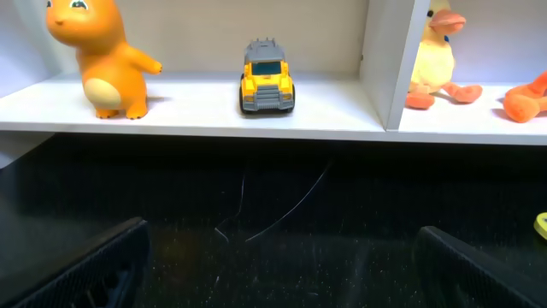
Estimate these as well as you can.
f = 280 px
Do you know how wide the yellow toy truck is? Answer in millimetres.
54mm
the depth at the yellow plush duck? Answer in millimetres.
324mm
